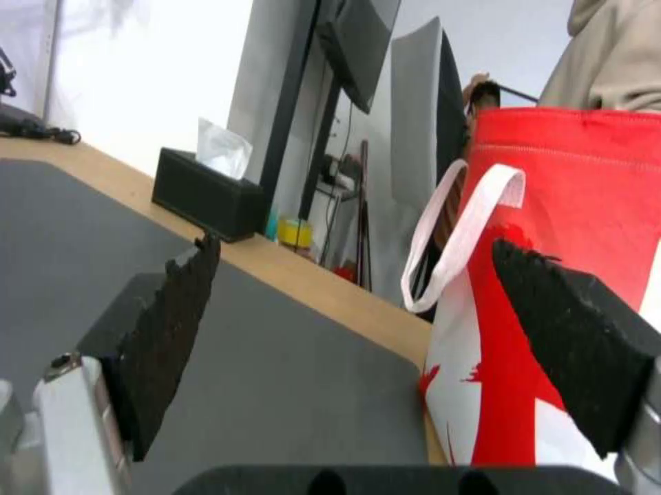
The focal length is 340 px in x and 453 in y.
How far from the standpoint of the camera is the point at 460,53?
2660 mm

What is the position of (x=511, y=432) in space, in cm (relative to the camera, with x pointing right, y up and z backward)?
(13.7, -10.6, -25.2)

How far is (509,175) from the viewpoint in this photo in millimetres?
249

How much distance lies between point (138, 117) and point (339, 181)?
1564 mm

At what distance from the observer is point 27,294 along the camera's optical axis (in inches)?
14.01

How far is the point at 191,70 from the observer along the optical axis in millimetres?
868

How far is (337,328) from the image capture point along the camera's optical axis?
56.2 cm

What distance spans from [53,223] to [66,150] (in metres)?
0.423

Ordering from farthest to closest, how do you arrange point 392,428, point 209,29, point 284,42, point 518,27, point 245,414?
point 518,27, point 284,42, point 209,29, point 392,428, point 245,414

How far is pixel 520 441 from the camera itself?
0.245 m

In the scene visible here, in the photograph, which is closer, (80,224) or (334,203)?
(80,224)

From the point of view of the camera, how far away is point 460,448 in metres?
0.301

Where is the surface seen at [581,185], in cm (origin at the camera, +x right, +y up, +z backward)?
(17.0, 3.1, -22.5)

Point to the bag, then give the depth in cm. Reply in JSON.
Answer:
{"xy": [572, 227], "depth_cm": 22.8}

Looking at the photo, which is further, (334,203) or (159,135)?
(334,203)

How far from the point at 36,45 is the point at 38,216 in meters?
0.669

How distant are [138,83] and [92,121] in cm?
16.7

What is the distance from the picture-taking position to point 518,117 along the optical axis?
0.847 ft
